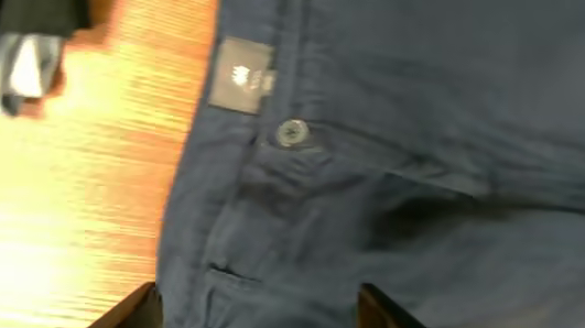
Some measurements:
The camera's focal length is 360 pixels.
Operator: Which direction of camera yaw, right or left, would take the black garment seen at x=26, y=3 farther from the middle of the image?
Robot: right
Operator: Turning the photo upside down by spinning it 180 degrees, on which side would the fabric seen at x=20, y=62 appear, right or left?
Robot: right
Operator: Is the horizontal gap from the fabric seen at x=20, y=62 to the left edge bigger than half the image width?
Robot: no
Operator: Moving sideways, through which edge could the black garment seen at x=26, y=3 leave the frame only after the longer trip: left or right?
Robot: right
